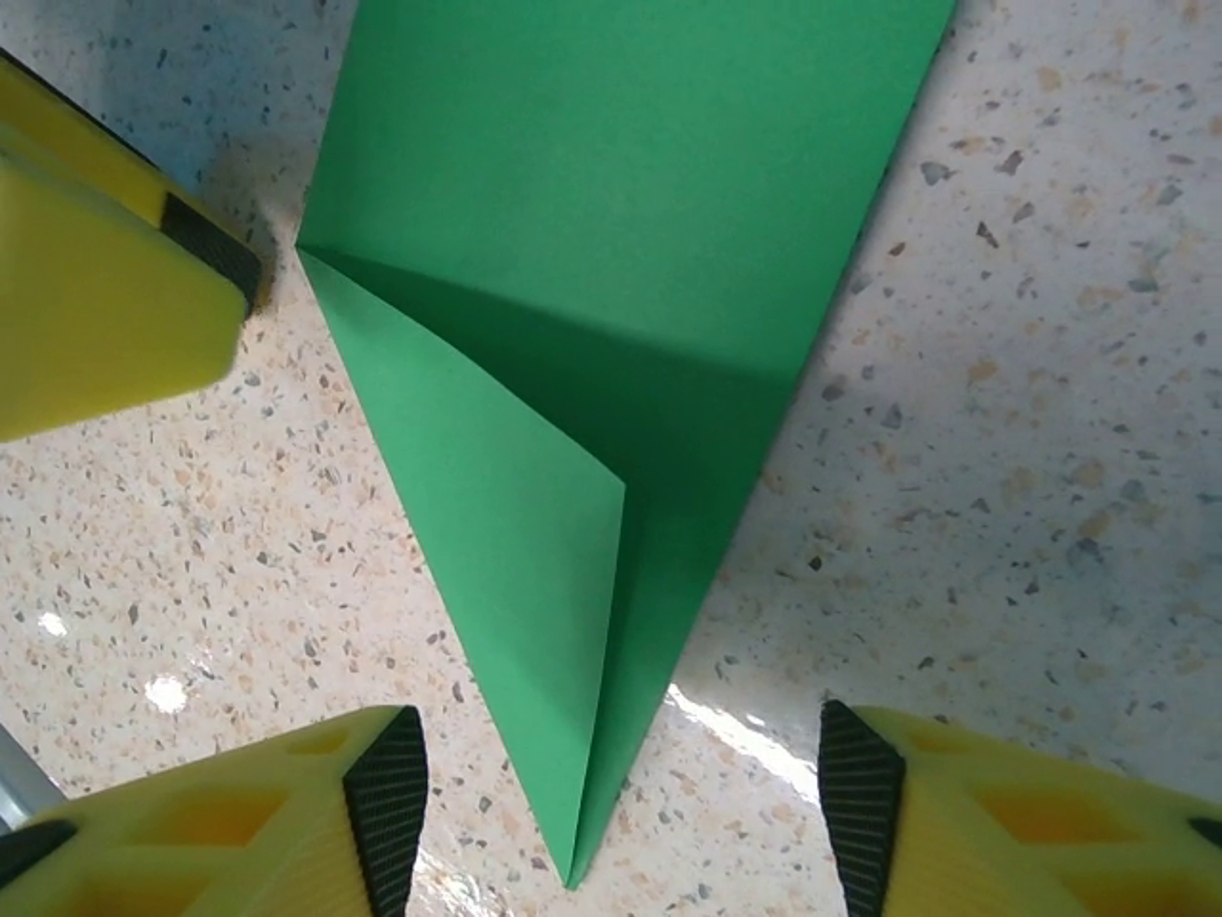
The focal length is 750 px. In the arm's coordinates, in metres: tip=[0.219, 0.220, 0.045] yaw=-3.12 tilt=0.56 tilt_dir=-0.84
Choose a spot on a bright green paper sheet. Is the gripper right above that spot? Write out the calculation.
Bright green paper sheet: at (587, 209)
Spot straight below the gripper: (707, 658)
Error right in the picture ≈ -0.019 m
Error up in the picture ≈ 0.076 m
Picture right, in the arm's axes = (cos(yaw), sin(yaw)) = (cos(-3.12), sin(-3.12)) = (-1.000, -0.022)
Picture up, in the arm's axes = (-sin(yaw), cos(yaw)) = (0.022, -1.000)
Move = error right * picture right + error up * picture up = -0.019 * (-1.000, -0.022) + 0.076 * (0.022, -1.000) = (0.021, -0.076) m
Goal = tip + move = (0.219, 0.220) + (0.021, -0.076) = (0.240, 0.144) m
Distance to move = sqrt(0.021^2 + (-0.076)^2) = 0.079 m
Lined up (within 0.02 m)? 0.079 >= 0.02, so no
